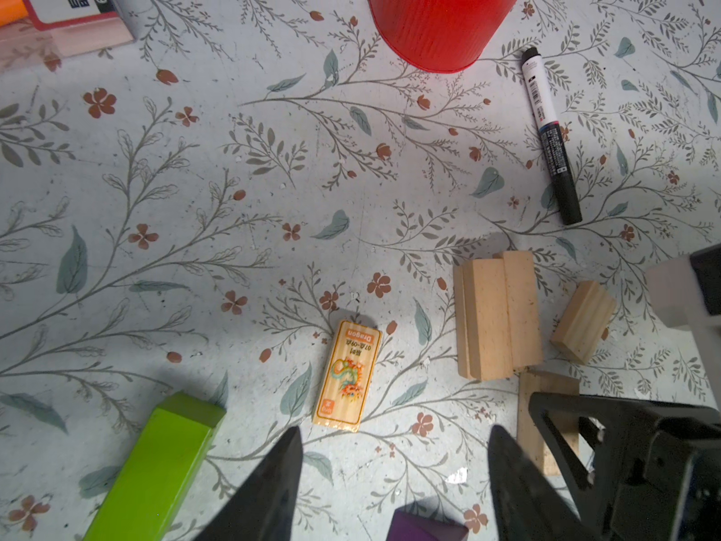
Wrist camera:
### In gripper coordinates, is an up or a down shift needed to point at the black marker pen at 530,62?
up

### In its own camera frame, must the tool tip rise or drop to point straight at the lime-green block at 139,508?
down

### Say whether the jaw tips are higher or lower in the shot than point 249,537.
higher

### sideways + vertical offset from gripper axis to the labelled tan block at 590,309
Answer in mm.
right: 162 mm, down: 49 mm

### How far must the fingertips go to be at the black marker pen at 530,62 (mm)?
297 mm

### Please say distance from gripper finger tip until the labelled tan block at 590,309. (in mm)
222 mm

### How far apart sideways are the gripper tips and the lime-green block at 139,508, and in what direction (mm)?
left: 120 mm

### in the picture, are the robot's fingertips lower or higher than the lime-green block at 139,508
higher

